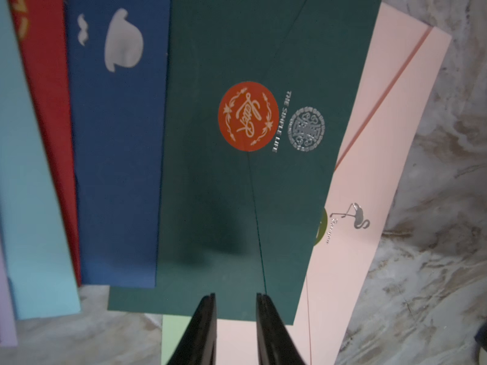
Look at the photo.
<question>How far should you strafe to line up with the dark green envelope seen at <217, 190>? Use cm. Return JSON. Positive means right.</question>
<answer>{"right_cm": -1.1}</answer>
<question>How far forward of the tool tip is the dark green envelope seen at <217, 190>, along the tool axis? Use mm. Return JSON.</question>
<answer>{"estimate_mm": 34}</answer>
